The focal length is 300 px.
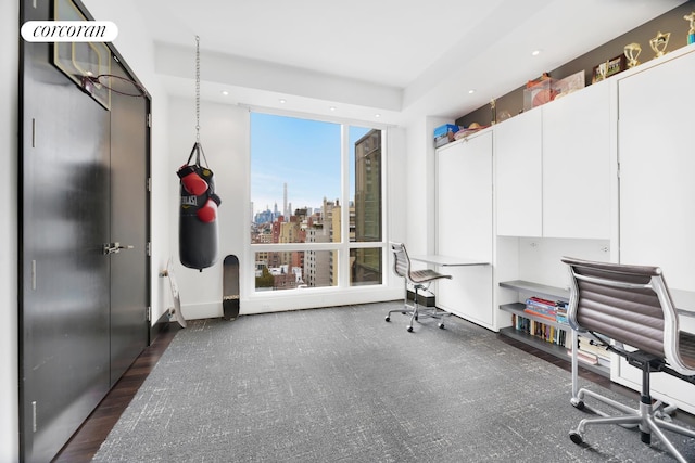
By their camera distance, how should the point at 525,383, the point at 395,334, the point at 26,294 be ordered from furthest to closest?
the point at 395,334
the point at 525,383
the point at 26,294

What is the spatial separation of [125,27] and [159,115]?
1.04 m

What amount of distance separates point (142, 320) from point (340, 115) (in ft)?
11.7

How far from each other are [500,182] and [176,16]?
12.1 feet

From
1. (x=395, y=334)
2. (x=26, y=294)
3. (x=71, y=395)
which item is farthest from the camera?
(x=395, y=334)

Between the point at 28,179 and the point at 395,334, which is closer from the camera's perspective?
the point at 28,179

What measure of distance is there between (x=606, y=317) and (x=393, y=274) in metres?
3.25

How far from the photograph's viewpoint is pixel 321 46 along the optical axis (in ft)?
10.7

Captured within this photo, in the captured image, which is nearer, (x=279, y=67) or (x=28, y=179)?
(x=28, y=179)

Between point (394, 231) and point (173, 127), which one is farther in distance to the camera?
point (394, 231)

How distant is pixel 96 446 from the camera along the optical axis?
1650 millimetres

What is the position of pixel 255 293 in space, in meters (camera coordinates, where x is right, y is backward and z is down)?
(-1.31, -4.24, 0.88)

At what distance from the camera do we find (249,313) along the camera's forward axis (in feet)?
13.4

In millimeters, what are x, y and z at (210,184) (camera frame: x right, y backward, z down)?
(-1315, -2852, -447)

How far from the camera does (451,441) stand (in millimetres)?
1688

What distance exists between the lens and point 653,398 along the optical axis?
7.00 ft

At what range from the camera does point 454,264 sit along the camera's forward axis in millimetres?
3391

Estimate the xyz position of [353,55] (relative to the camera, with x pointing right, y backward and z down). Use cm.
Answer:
(7, -345, -203)

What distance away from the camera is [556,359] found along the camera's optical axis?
9.02 feet

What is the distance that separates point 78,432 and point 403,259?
321 centimetres

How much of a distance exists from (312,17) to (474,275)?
3.37 meters

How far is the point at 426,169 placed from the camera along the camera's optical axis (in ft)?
14.5

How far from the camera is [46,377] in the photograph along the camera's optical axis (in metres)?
1.46
